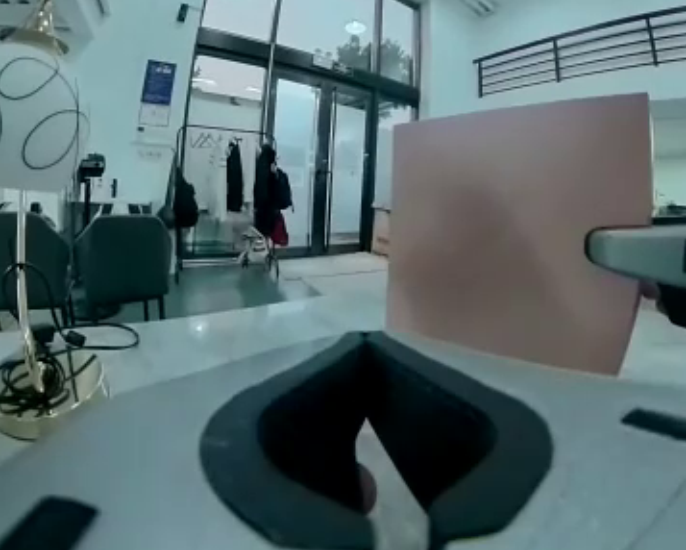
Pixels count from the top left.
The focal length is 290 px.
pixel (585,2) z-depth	231.8 centimetres
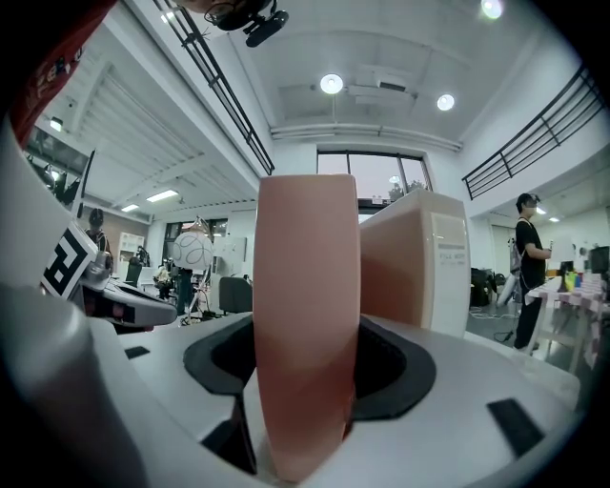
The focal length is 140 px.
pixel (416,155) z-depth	364.4 centimetres
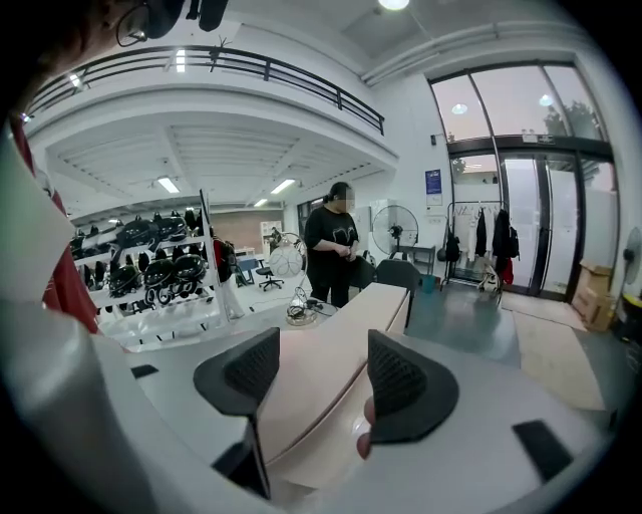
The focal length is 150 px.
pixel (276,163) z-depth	284.8 centimetres
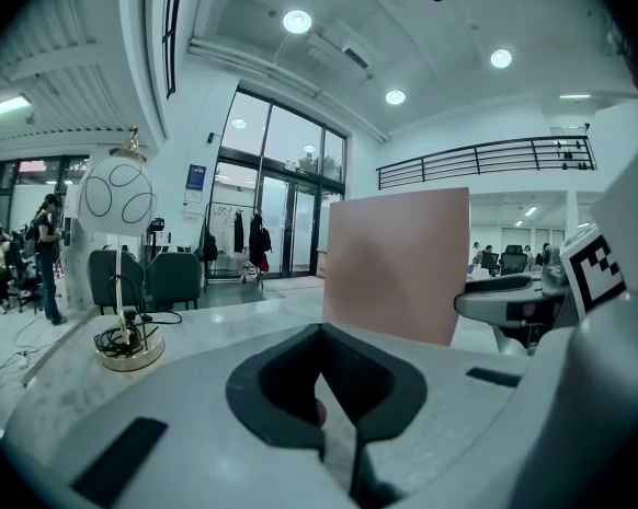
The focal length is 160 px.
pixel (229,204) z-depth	277.6 centimetres
